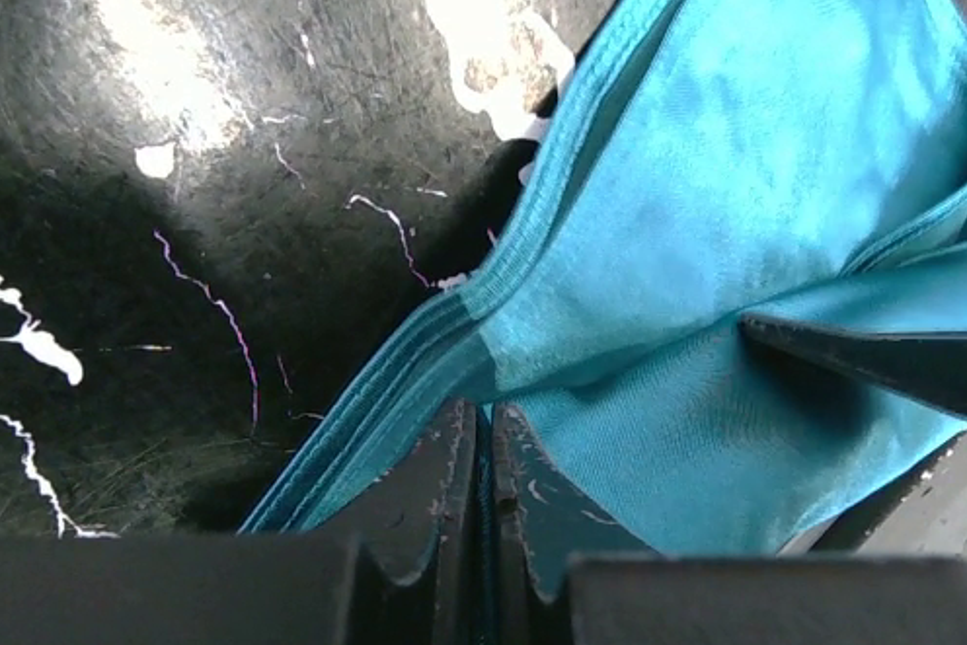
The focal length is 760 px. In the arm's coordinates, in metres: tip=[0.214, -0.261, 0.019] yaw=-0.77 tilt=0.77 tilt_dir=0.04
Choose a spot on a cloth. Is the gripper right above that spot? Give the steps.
Cloth: pixel (778, 135)
Going straight down, the gripper lands at: (488, 417)
Error right in the picture ≈ 0.087 m
Error up in the picture ≈ 0.050 m
Picture right, in the arm's axes = (cos(yaw), sin(yaw)) = (cos(-0.77), sin(-0.77)) = (0.718, -0.696)
Picture up, in the arm's axes = (-sin(yaw), cos(yaw)) = (0.696, 0.718)
Move = error right * picture right + error up * picture up = 0.087 * (0.718, -0.696) + 0.050 * (0.696, 0.718) = (0.097, -0.025) m
Target = tip + move = (0.214, -0.261) + (0.097, -0.025) = (0.311, -0.286) m
Length of the move = sqrt(0.097^2 + (-0.025)^2) = 0.100 m
Lined up (within 0.02 m)? 0.100 >= 0.02, so no
